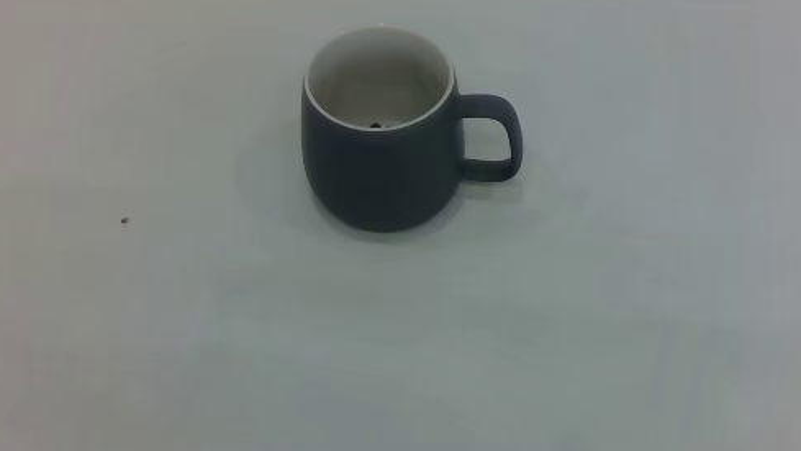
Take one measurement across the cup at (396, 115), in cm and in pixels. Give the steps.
Actual span ≈ 11.1 cm
Edge pixels: (354, 31), (442, 207)
Apparent span = √((442 − 354)² + (207 − 31)²) = 197 px
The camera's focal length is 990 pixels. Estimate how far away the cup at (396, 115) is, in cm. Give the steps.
Depth = focal length × actual span / apparent span = 990 × 11.1 / 197 = 55.8 cm
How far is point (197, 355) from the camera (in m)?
0.546
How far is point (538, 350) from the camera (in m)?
0.545
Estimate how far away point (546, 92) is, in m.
0.645
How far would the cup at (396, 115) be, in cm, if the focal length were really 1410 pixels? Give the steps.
Depth = focal length × actual span / apparent span = 1410 × 11.1 / 197 = 79.4 cm
